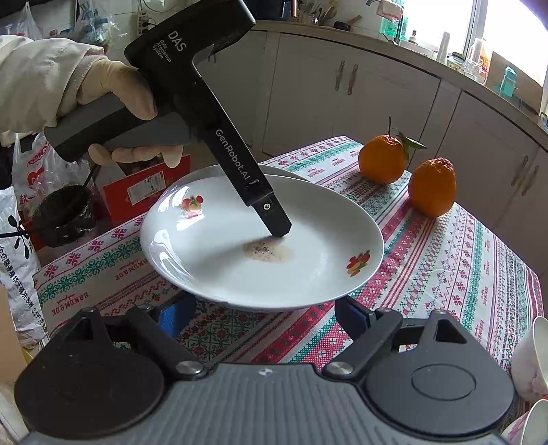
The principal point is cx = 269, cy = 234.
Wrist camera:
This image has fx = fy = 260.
Q: Give the 3D coordinates of the brown stain relative to the camera origin, in millimeters, with the axis convention x right, y up, z backward.
A: (3, -10, -177)
